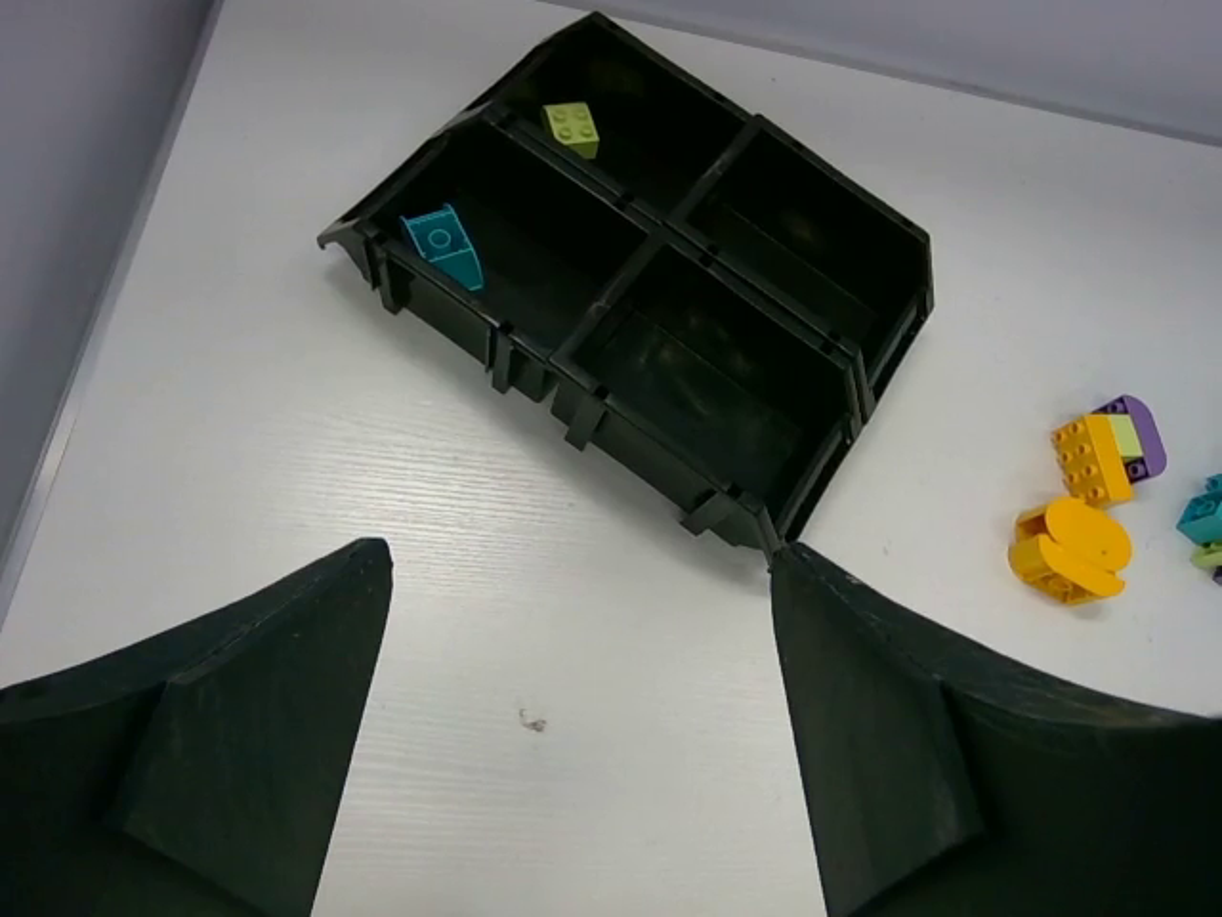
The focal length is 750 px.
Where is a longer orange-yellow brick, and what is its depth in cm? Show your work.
Pixel: (1089, 453)
Endpoints: (1076, 420), (1105, 505)
Size in pixels = sqrt((1105 - 1076)**2 + (505 - 420)**2) = 90 px
True size ~ 6.2 cm
Depth = focal length * true size / size in pixels = 750 * 6.2 / 90 = 51.7 cm
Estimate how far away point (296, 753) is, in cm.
10.6
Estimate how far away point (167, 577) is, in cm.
41.3
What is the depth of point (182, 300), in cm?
47.0
